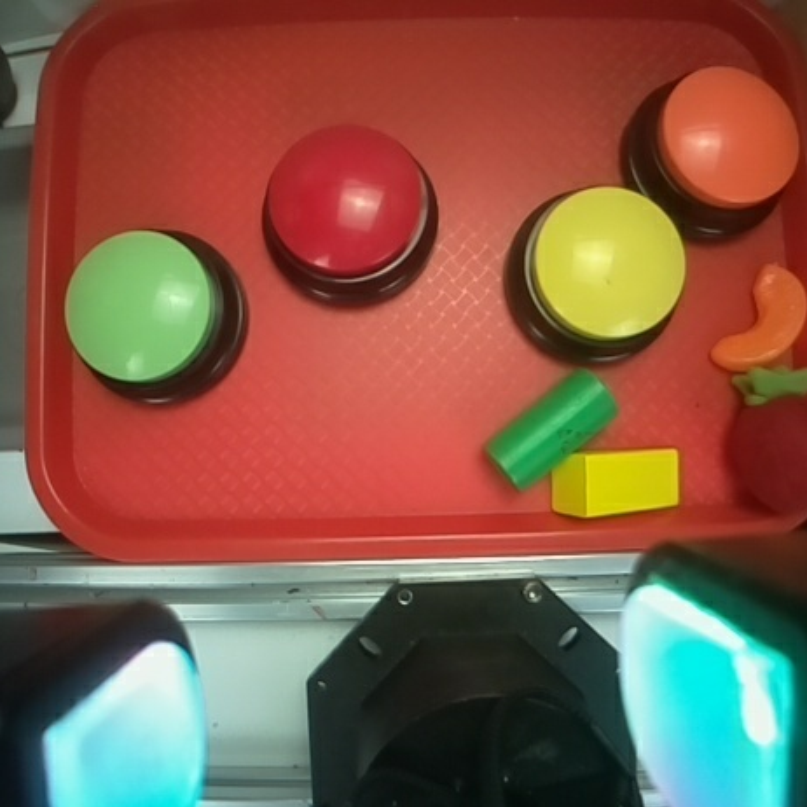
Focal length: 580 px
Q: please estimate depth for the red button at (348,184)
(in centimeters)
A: 25 cm.
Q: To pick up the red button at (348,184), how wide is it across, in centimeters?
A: 7 cm.
